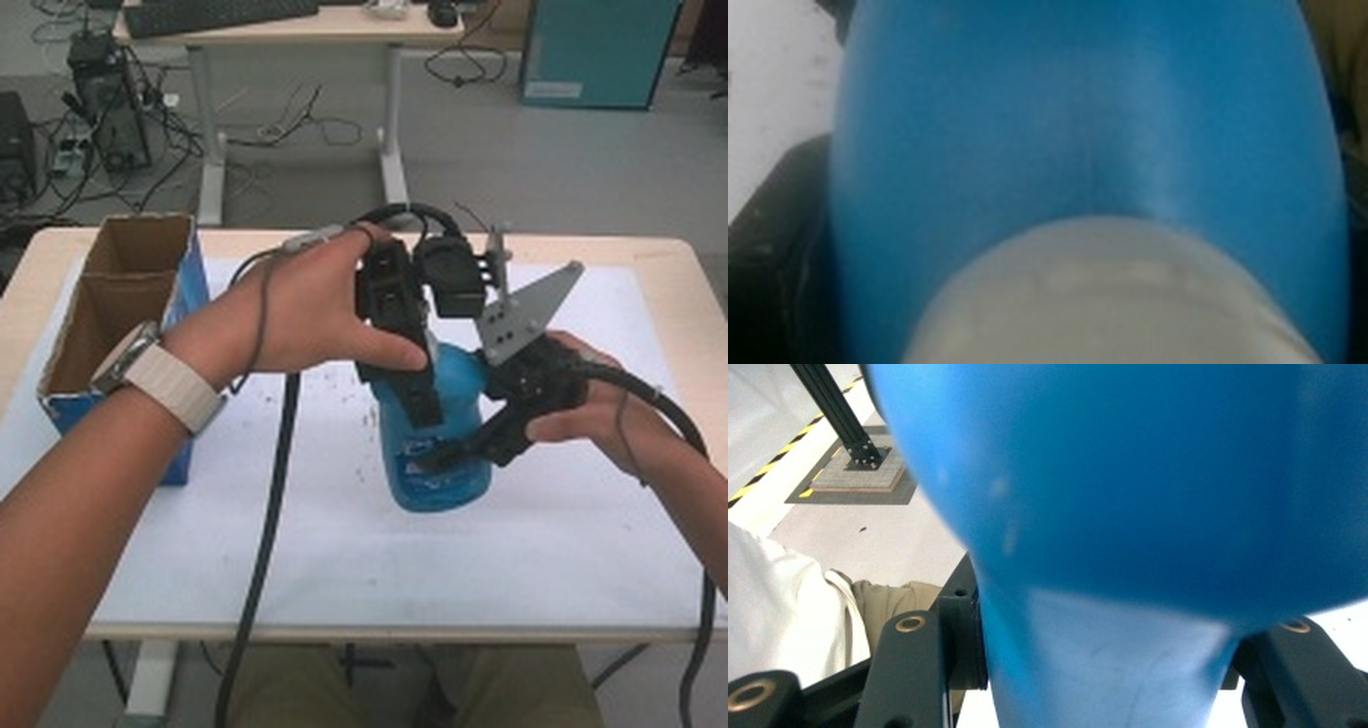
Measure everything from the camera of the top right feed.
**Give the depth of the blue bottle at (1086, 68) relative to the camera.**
66mm

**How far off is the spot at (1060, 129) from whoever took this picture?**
66mm

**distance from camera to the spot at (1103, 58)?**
67mm

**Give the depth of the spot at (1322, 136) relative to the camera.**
78mm

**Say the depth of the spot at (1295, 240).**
74mm

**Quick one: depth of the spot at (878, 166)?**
72mm

